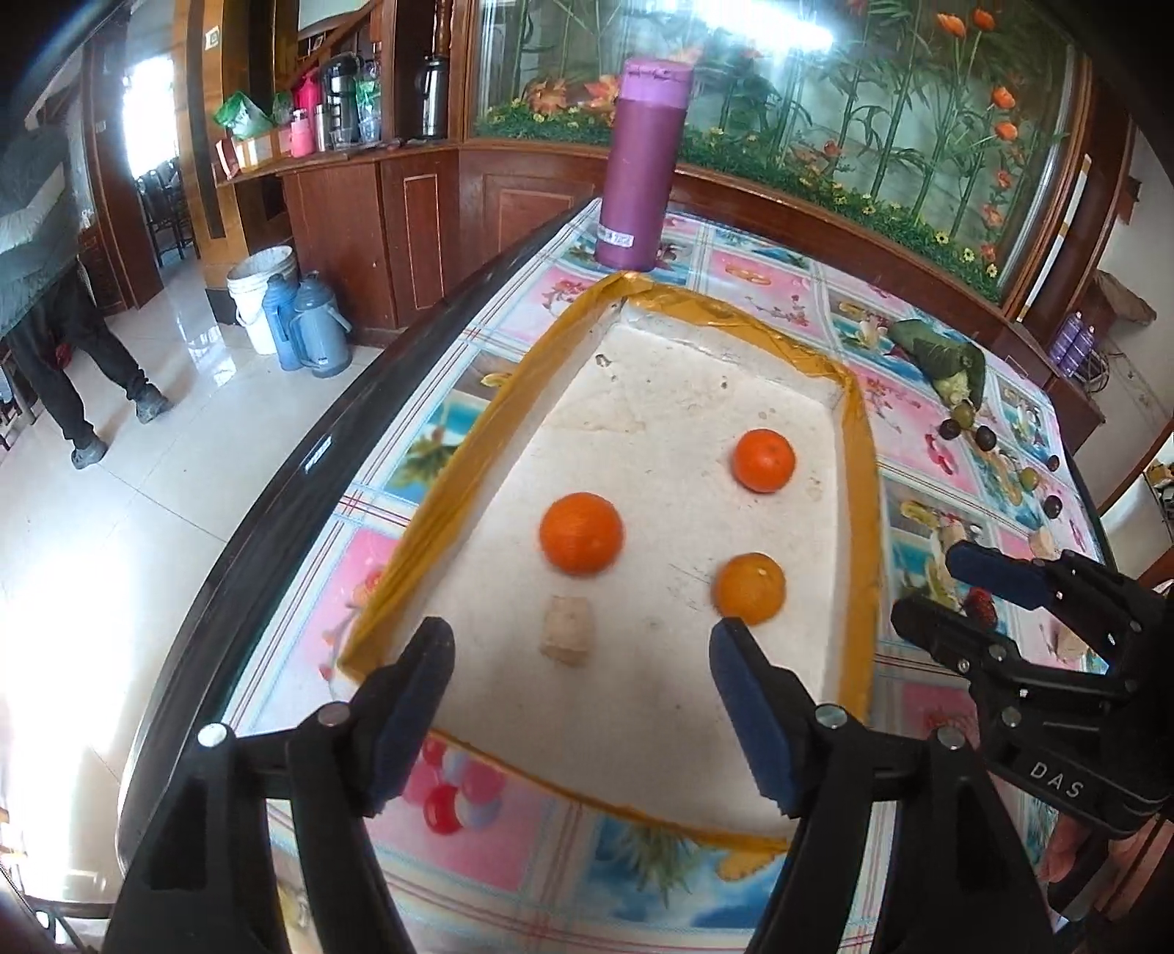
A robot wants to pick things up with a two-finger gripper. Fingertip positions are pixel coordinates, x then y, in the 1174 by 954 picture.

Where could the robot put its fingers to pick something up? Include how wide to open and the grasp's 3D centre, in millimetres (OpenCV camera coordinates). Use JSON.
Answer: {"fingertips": [[712, 462], [798, 483]], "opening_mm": 54, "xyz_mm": [100, -19, 241]}

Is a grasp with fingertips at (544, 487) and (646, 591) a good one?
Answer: Yes

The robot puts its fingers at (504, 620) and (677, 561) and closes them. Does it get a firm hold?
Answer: No

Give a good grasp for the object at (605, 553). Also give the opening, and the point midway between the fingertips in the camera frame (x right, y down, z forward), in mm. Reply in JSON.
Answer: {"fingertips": [[500, 548], [654, 545]], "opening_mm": 70, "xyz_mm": [0, 18, 200]}

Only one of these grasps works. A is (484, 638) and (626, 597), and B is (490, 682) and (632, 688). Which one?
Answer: A

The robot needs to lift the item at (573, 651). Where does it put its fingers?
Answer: [[515, 630], [613, 637]]

